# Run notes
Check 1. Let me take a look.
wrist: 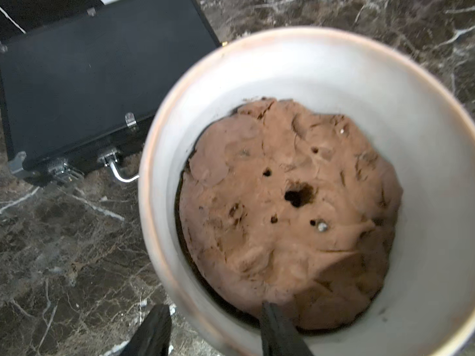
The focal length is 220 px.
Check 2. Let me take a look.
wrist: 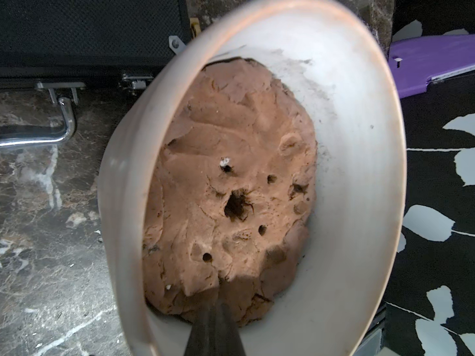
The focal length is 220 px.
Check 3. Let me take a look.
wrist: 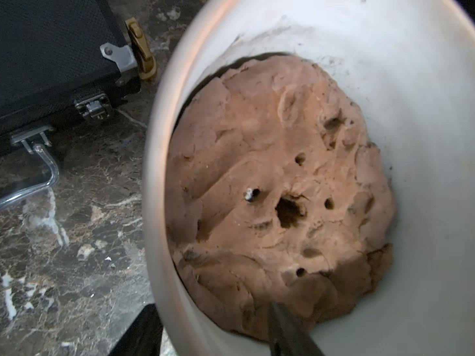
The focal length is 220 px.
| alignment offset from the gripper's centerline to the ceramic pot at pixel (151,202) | left by 2.0 cm / up by 5.3 cm |
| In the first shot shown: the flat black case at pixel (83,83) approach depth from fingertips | 24.9 cm |
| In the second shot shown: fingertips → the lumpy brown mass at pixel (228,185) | 5.9 cm |
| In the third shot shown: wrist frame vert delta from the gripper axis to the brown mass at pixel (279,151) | up by 4.8 cm |
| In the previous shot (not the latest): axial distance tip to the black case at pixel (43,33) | 9.9 cm |
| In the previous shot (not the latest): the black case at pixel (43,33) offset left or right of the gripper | left by 10.6 cm |
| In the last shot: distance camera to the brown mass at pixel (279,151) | 12.9 cm |
